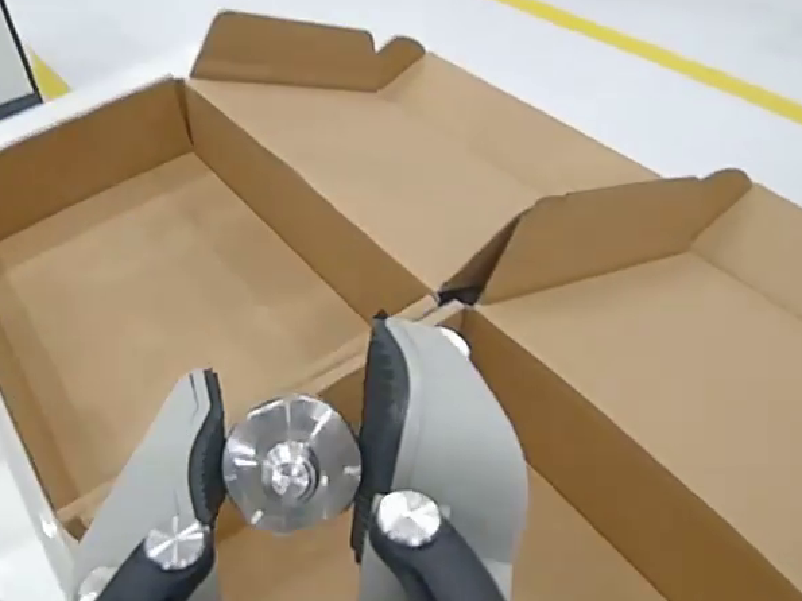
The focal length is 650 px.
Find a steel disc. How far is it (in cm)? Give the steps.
Location: (290, 473)
Opposite edges: (226, 481), (356, 445)
Size in pixels = sqrt((356 - 226)^2 + (481 - 445)^2) = 135 px
Physical size: about 2.3 cm
Distance from the camera = focal length * physical size / size in pixels = 650 * 2.3 / 135 = 11.1 cm
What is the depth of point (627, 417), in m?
0.28
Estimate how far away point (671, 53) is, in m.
1.76
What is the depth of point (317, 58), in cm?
55.9
